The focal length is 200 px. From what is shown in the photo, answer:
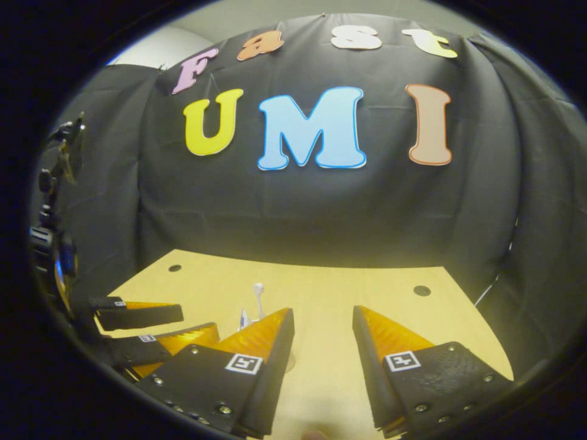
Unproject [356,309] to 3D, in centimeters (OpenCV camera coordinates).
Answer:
(4.7, 8.0, 13.3)

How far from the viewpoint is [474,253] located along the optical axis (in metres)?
0.450

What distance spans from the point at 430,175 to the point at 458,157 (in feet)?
0.409

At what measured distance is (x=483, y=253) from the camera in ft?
1.415

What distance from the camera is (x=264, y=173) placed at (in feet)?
2.198

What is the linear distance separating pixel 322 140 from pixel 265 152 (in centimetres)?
20.8

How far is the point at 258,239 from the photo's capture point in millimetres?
748

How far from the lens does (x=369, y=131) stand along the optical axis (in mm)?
500

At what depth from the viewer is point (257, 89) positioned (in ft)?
1.938

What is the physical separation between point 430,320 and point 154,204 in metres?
1.248

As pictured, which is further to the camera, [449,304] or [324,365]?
[449,304]

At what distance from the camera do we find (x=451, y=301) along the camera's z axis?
368mm

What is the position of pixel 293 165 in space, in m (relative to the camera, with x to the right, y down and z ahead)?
(-0.003, -0.200, 0.625)

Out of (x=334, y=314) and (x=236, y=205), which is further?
(x=236, y=205)

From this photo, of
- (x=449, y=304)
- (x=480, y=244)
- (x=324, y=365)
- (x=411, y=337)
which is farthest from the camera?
(x=480, y=244)

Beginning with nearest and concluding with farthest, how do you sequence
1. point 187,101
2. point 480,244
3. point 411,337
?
point 411,337, point 480,244, point 187,101

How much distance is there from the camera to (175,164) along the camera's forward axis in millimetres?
770

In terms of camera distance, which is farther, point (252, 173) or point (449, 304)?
point (252, 173)

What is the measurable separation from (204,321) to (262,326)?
1.295 feet

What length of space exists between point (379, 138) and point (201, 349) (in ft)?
2.041

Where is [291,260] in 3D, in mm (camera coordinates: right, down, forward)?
(-8, 173, 728)

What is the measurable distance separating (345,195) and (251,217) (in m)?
0.355

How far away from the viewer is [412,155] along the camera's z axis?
1.524 feet
